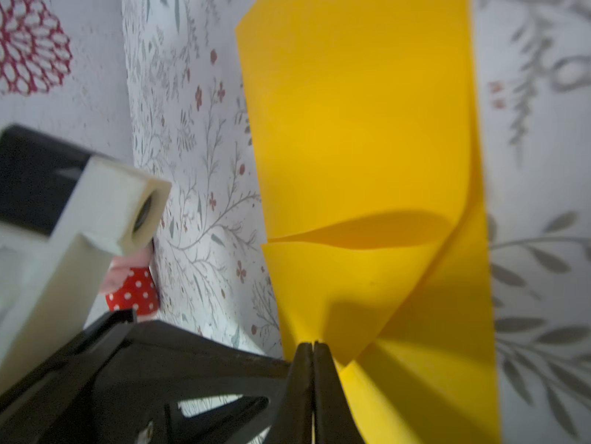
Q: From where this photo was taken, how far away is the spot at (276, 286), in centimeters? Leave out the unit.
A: 13.6
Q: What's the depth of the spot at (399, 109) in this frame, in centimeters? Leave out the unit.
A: 6.9
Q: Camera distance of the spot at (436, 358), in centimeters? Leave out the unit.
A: 7.1
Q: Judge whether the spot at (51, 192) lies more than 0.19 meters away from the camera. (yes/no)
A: no
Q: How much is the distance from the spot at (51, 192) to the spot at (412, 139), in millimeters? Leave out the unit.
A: 116
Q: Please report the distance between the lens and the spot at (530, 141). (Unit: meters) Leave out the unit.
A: 0.050
